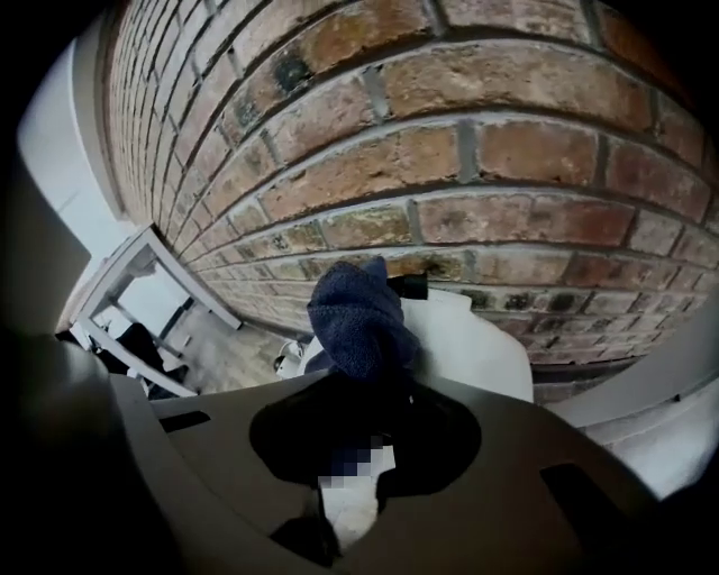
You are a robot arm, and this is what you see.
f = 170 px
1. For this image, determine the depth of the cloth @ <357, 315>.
approximately 9.8 cm
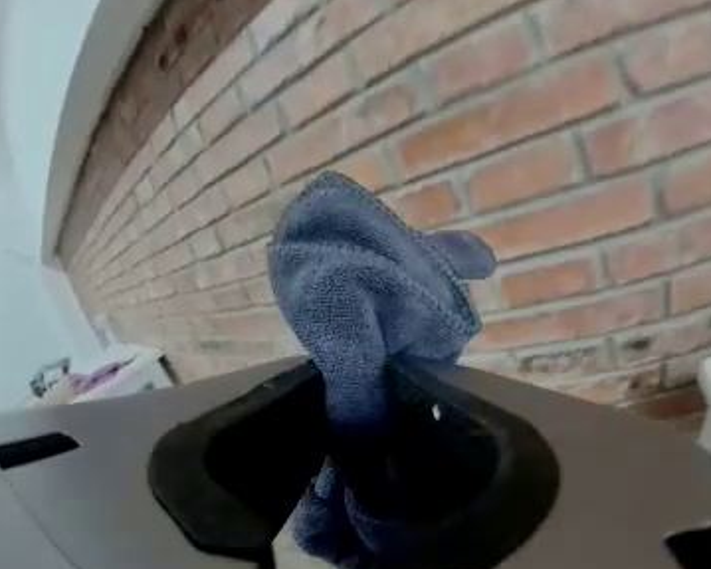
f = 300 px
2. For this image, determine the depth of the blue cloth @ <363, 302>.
approximately 10.0 cm
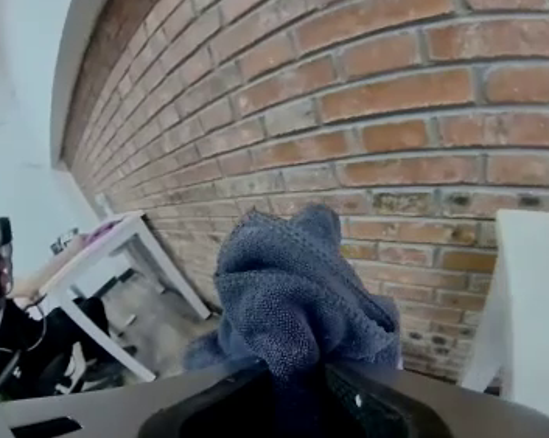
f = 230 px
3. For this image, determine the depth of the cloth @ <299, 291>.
approximately 9.6 cm
